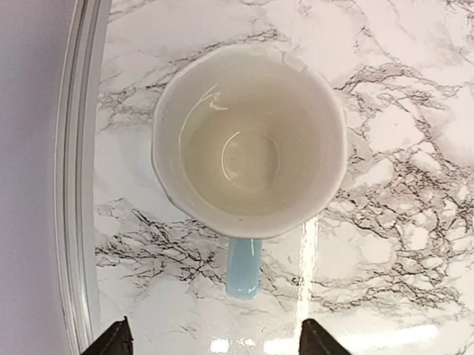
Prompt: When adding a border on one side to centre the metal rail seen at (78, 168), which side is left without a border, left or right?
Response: right

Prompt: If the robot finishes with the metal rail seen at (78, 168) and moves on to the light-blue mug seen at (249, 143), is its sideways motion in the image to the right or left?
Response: right

